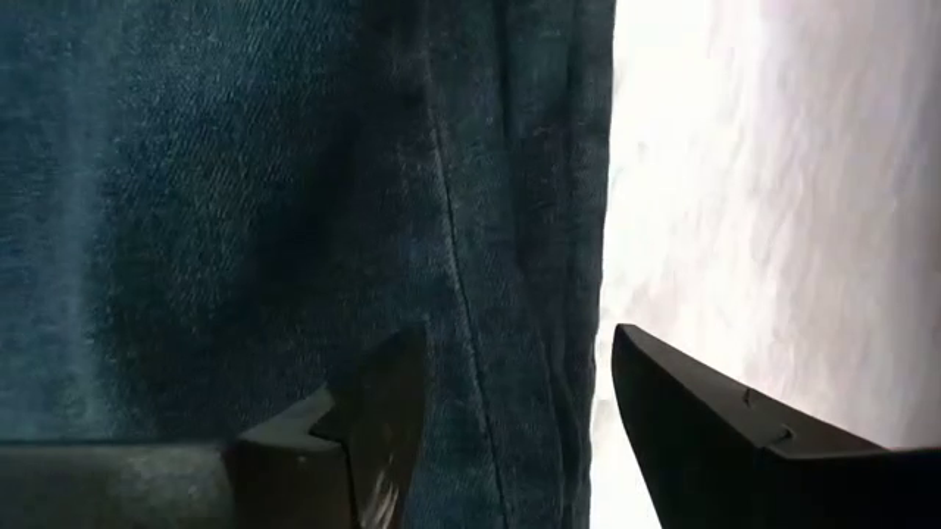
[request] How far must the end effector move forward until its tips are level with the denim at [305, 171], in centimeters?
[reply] 2.4 cm
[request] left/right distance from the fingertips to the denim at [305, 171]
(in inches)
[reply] left: 2.1 in
